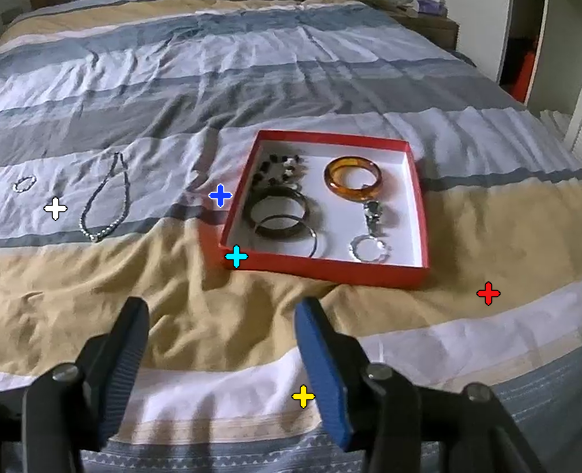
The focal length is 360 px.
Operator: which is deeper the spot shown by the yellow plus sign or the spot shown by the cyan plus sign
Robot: The spot shown by the cyan plus sign.
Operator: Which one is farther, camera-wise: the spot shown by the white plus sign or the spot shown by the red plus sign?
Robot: The spot shown by the white plus sign.
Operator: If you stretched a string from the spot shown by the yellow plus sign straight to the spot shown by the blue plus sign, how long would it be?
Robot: Approx. 10.4 in.
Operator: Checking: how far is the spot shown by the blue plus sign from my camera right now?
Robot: Approx. 16.8 in.
